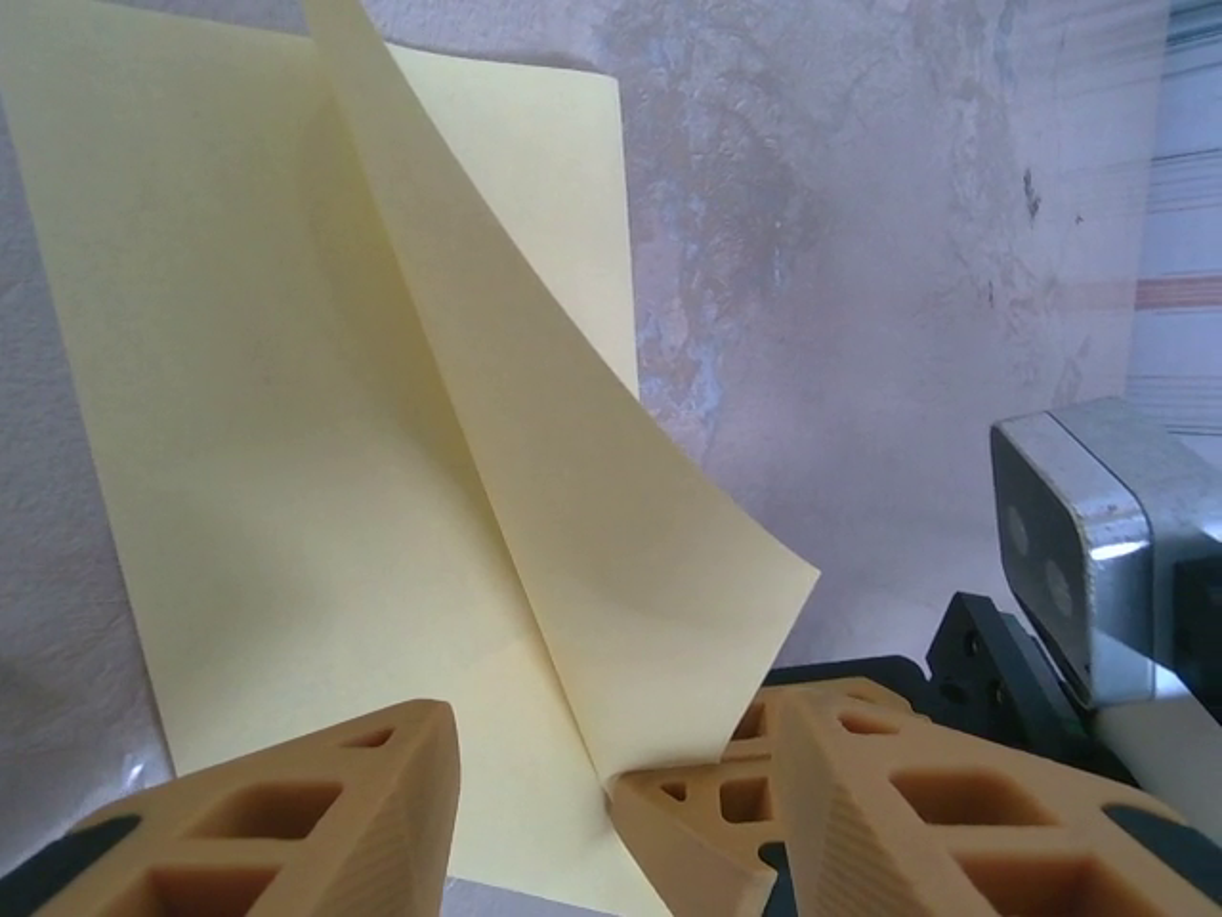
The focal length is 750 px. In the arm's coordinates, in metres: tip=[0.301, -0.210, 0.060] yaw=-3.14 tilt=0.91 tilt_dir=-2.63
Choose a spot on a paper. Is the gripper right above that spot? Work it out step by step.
Paper: at (281, 354)
Spot straight below the gripper: (409, 647)
Offset right in the picture: about -0.021 m
Offset up in the picture: about 0.047 m
Picture right, in the arm's axes = (cos(yaw), sin(yaw)) = (cos(-3.14), sin(-3.14)) = (-1.000, -0.002)
Picture up, in the arm's axes = (-sin(yaw), cos(yaw)) = (0.002, -1.000)
Move = offset right * picture right + offset up * picture up = -0.021 * (-1.000, -0.002) + 0.047 * (0.002, -1.000) = (0.021, -0.047) m
Target = tip + move = (0.301, -0.210) + (0.021, -0.047) = (0.322, -0.257) m
Distance to move = sqrt(0.021^2 + (-0.047)^2) = 0.051 m
Lined up (within 0.02 m)? 0.051 >= 0.02, so no
